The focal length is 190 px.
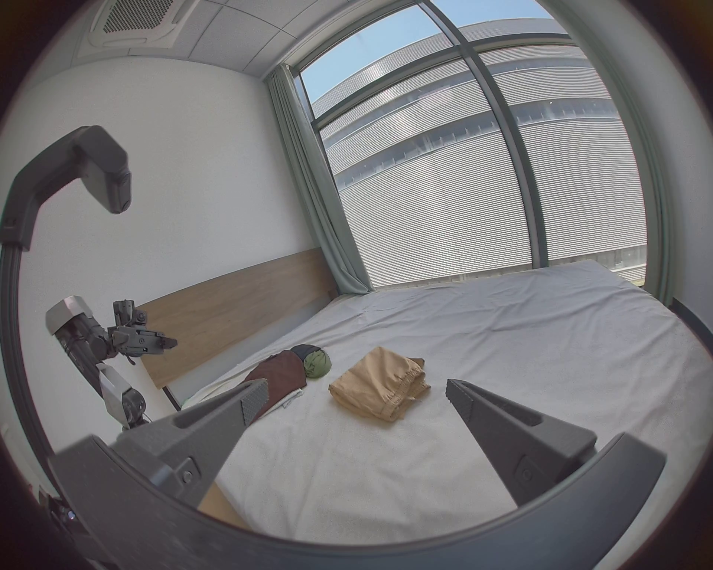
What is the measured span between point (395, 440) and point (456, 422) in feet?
0.460

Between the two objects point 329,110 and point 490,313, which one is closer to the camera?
point 490,313

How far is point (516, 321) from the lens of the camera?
58.1cm

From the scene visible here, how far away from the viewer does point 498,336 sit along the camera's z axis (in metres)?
0.551

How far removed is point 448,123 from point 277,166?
1404mm

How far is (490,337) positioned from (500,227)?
0.937 m

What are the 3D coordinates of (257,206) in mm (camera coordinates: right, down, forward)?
(-717, -587, 1265)

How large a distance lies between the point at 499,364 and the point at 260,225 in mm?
1519

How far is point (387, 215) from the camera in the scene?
143.8 cm

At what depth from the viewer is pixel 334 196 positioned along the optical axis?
145.2 cm

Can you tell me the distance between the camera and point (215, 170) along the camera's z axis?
39.60 inches

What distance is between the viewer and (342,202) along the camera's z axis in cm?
157.7

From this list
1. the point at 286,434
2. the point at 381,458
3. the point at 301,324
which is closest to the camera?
the point at 381,458

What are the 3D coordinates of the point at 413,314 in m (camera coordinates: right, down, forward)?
(0.292, 0.146, 0.949)

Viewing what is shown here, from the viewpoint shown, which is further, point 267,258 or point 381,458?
point 267,258

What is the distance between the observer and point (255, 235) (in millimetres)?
1232

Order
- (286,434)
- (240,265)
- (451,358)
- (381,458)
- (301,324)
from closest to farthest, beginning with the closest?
(381,458) < (286,434) < (451,358) < (240,265) < (301,324)

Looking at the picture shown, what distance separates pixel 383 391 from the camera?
457 mm

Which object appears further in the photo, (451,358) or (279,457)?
(451,358)

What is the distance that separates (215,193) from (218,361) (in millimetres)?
1030

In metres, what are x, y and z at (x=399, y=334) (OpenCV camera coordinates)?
(0.187, 0.210, 0.805)

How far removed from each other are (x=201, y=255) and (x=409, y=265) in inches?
55.63

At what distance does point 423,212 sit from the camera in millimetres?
1307
